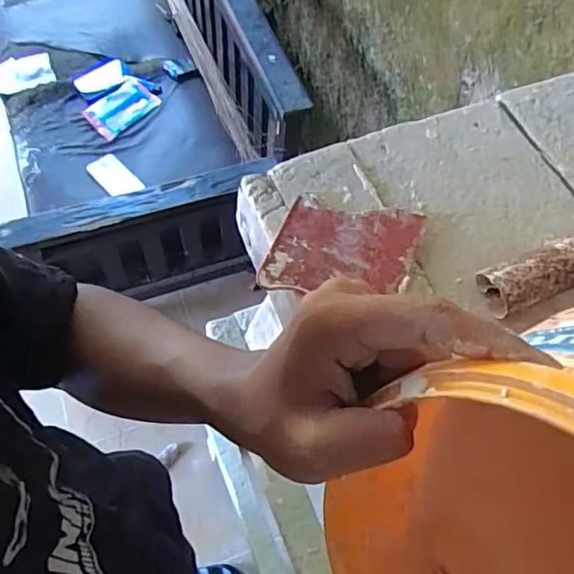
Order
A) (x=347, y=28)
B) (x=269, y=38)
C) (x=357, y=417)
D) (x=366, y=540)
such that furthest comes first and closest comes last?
(x=347, y=28)
(x=269, y=38)
(x=366, y=540)
(x=357, y=417)

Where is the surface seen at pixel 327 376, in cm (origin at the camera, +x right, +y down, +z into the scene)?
(1.5, 3.4, 20.6)

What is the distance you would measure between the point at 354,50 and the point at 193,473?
43.71 inches

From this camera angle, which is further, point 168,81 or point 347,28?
point 168,81

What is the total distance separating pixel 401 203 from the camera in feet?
1.438

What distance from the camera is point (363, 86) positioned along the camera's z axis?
127.9 centimetres

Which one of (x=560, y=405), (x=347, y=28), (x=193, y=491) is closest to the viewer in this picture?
(x=560, y=405)

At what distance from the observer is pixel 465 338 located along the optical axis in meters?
0.183

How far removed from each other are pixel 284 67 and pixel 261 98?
0.109 m

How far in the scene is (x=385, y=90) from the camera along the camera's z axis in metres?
1.155

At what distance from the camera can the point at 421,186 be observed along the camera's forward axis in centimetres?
45.1

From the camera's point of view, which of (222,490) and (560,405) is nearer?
(560,405)

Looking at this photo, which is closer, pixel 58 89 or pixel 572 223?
pixel 572 223

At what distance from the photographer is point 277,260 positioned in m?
0.408

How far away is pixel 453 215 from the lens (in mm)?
435

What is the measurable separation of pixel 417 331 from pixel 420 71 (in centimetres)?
91.6

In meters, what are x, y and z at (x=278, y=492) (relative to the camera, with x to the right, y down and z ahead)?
(-0.010, 0.246, 0.646)

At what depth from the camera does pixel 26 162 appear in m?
1.361

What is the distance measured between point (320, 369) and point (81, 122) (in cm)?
136.7

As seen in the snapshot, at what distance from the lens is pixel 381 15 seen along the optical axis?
103.2 centimetres

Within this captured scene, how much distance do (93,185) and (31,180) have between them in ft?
0.520

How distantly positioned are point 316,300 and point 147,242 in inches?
44.86

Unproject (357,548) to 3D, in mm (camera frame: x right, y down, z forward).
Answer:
(32, 119, 246)
